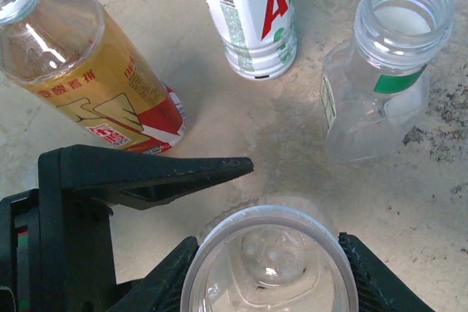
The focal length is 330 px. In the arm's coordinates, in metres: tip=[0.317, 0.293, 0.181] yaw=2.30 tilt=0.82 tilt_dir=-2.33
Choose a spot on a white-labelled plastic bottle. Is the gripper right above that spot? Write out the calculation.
White-labelled plastic bottle: pixel (249, 3)
Spot straight below the gripper: (292, 254)
Offset right in the image ≈ -0.018 m
Offset up in the image ≈ 0.152 m
Image right, in the arm's axes = (cos(yaw), sin(yaw)) = (cos(2.30), sin(2.30)) = (-0.666, 0.746)
Image up, in the arm's axes = (-sin(yaw), cos(yaw)) = (-0.746, -0.666)
Move = offset right × image right + offset up × image up = -0.018 × (-0.666, 0.746) + 0.152 × (-0.746, -0.666) = (-0.101, -0.115) m
Goal = tip + move = (0.317, 0.293) + (-0.101, -0.115) = (0.216, 0.178) m
Length of the move = √((-0.101)² + (-0.115)²) = 0.153 m
Lined up (within 0.02 m)? 0.153 ≥ 0.02, so no
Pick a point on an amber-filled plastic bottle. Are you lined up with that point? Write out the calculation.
Amber-filled plastic bottle: pixel (79, 70)
Spot straight below the gripper: (292, 254)
Offset right in the image ≈ -0.106 m
Offset up in the image ≈ 0.093 m
Image right, in the arm's axes = (cos(yaw), sin(yaw)) = (cos(2.30), sin(2.30)) = (-0.666, 0.746)
Image up, in the arm's axes = (-sin(yaw), cos(yaw)) = (-0.746, -0.666)
Move = offset right × image right + offset up × image up = -0.106 × (-0.666, 0.746) + 0.093 × (-0.746, -0.666) = (0.001, -0.141) m
Goal = tip + move = (0.317, 0.293) + (0.001, -0.141) = (0.318, 0.152) m
Length of the move = √(0.001² + (-0.141)²) = 0.141 m
Lined up (within 0.02 m)? 0.141 ≥ 0.02, so no
